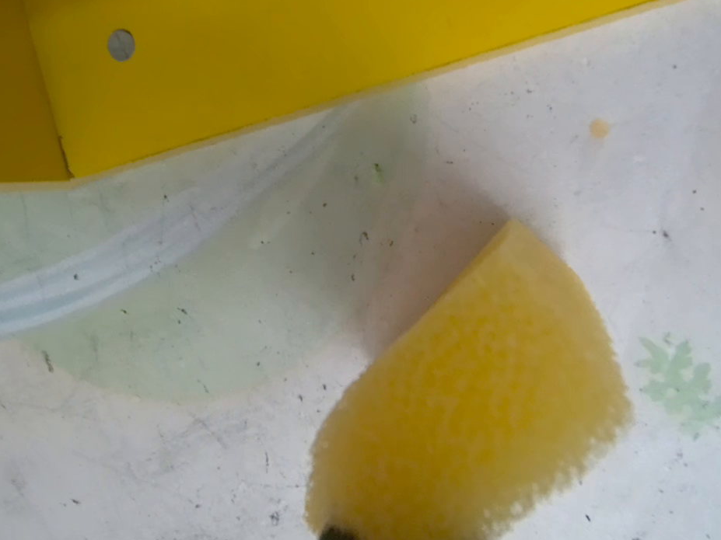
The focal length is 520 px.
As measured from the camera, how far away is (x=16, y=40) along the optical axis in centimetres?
17.6

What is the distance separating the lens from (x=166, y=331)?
0.667 feet

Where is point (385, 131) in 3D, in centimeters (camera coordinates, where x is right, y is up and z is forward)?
(0.9, 4.5, 17.5)

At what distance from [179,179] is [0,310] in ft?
0.290

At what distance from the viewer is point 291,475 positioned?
20.3 centimetres

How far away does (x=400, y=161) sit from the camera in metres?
0.175

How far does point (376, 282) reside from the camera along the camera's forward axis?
18.4 centimetres

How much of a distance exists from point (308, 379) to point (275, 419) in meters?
0.019

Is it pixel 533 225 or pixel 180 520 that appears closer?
pixel 533 225

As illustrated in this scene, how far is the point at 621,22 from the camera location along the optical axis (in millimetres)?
154

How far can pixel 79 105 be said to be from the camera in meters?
0.183

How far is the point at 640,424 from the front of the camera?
0.571 ft

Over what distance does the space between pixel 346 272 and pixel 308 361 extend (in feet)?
0.111

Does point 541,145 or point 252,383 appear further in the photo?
point 252,383

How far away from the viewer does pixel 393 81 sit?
16.4 centimetres

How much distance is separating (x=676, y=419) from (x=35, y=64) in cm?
24.2

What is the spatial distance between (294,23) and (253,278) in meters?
0.083

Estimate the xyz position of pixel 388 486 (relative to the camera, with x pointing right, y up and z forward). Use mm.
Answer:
(4, -29, 79)

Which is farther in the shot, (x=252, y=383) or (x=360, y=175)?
(x=252, y=383)

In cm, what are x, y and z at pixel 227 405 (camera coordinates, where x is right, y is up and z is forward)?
(-4.8, -4.5, 20.3)

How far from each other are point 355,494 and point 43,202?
0.589 feet
